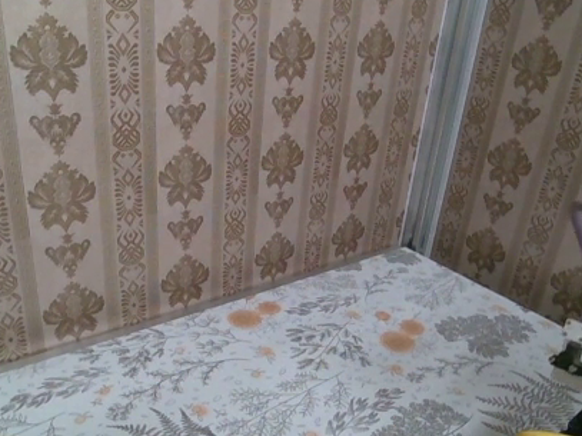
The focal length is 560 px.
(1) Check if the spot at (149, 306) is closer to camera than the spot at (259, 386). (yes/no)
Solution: no
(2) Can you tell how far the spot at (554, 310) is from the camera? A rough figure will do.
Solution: approx. 0.80 m
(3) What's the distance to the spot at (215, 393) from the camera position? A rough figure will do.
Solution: approx. 0.53 m
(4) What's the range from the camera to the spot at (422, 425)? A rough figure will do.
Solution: approx. 0.53 m
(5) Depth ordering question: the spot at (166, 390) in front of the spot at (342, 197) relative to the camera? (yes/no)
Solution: yes
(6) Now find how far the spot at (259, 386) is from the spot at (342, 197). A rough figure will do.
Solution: approx. 0.35 m
